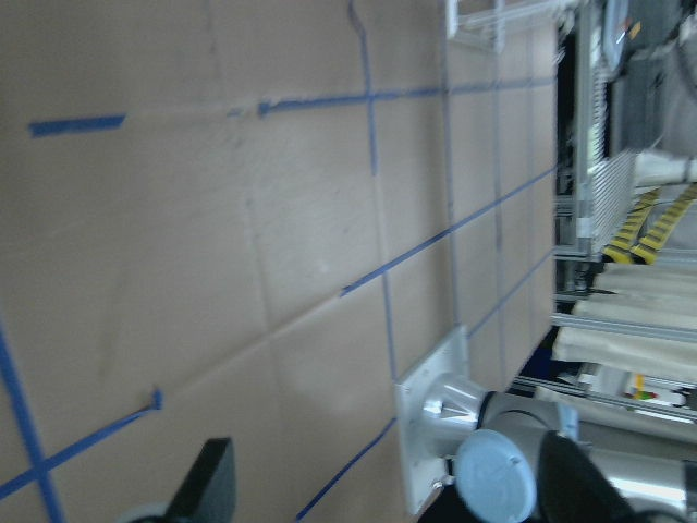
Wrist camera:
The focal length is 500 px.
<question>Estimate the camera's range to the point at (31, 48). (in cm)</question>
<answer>About 34.5 cm.</answer>
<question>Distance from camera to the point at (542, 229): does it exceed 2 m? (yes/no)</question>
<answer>no</answer>
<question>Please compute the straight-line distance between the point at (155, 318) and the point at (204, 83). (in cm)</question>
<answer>I'd say 21.8 cm.</answer>
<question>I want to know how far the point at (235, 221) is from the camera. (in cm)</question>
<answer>That's 50.6 cm.</answer>
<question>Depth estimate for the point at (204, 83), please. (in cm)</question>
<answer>46.3 cm, roughly.</answer>
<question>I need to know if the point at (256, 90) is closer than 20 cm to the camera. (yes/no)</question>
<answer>no</answer>
